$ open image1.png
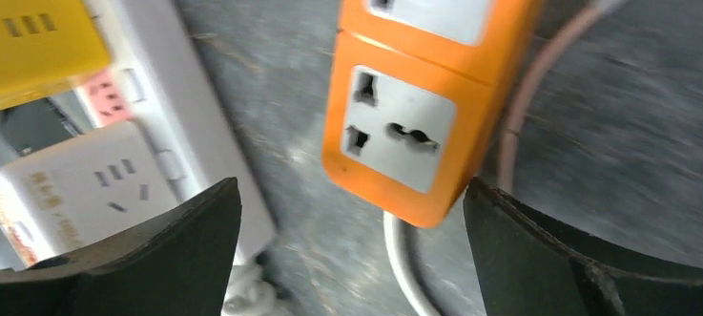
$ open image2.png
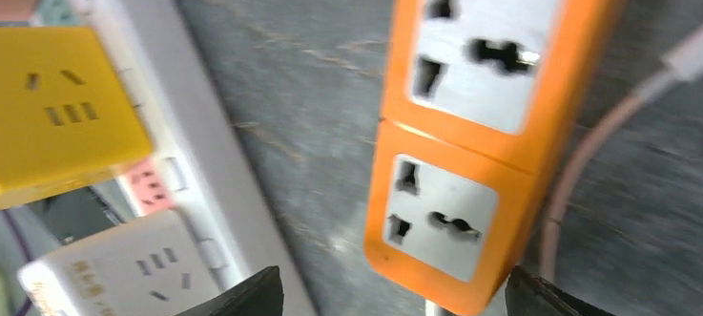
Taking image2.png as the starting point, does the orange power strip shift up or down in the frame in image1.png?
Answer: up
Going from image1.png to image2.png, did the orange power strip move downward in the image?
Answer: yes
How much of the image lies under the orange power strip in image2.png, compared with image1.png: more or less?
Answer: less
